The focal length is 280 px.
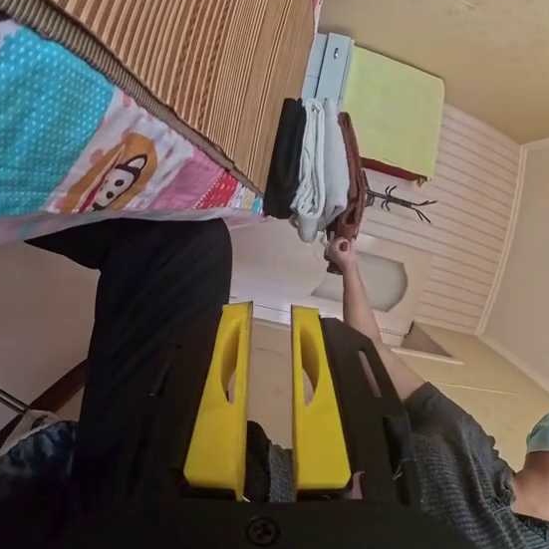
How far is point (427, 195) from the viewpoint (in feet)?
8.60

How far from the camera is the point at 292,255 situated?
9.506 ft

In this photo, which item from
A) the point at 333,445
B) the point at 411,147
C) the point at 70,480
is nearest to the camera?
the point at 333,445

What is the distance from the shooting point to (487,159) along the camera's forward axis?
250.1 centimetres

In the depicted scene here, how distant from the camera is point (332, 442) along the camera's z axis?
2.54 inches

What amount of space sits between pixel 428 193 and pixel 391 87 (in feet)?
3.67

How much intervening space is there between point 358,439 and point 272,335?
177.1cm

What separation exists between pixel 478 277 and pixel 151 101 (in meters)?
3.58

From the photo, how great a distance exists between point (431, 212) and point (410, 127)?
92.1 cm

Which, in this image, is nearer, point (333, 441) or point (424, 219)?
point (333, 441)

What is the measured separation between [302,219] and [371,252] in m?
2.02

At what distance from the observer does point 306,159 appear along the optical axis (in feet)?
3.02

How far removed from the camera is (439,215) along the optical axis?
2663 mm

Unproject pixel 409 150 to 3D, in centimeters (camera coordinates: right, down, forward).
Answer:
(118.9, -113.8, 225.9)

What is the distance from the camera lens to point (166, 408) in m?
0.07

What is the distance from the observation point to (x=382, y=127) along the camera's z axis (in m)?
2.22

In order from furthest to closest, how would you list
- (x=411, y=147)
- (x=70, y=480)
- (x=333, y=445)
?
(x=411, y=147) → (x=70, y=480) → (x=333, y=445)

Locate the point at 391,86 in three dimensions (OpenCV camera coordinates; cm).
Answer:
(102.1, -171.7, 212.0)

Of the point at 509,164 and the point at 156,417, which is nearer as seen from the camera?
the point at 156,417

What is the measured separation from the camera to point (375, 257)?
2787mm

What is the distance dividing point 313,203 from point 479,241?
9.194 feet

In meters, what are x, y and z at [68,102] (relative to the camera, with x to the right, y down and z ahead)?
(-0.095, -0.084, 0.098)

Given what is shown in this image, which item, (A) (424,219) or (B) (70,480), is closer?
(B) (70,480)
